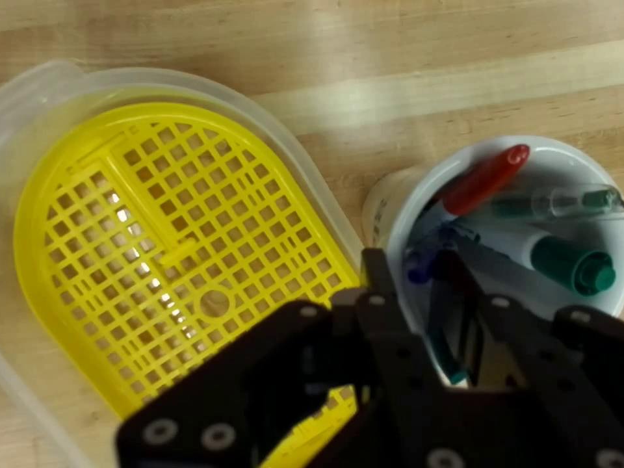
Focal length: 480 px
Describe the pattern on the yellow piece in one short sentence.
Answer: It has a grid of small, mostly square holes.
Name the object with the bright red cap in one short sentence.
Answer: It is a marker or pen.
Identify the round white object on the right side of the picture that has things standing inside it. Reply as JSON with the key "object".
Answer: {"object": "cup"}
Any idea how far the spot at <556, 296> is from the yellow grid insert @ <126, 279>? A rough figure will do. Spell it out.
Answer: two hundred twenty-one millimetres
